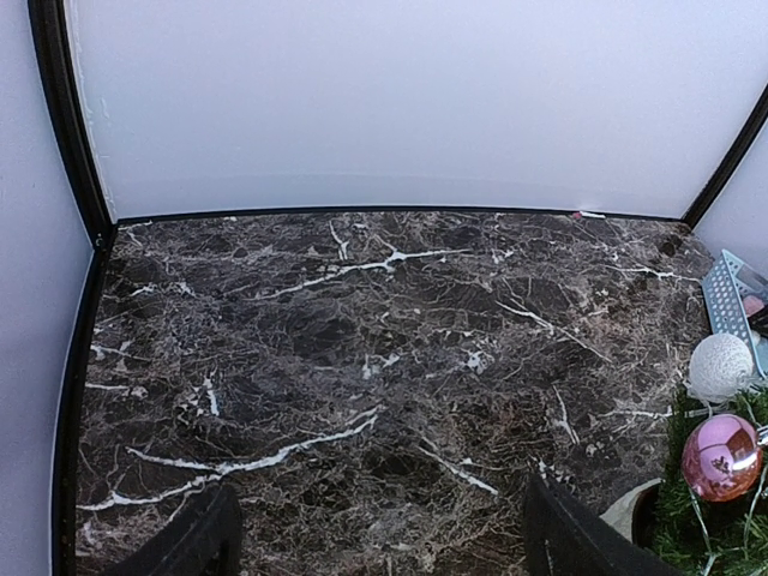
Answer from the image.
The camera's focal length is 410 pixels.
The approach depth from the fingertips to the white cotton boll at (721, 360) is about 10.7 cm.
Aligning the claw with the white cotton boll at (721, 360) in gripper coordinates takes 23.1 cm right and 4.0 cm down.
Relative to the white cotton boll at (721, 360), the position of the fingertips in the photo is lower.
